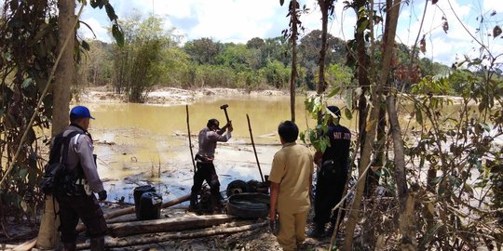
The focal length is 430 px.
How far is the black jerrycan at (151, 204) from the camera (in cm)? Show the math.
Edges: (149, 191), (149, 219)
Real size ≈ 33.5 cm
Size in pixels = 219 − 191 = 28 px
Depth = focal length × real size ÷ size in pixels = 430 × 33.5 ÷ 28 = 514.5 cm
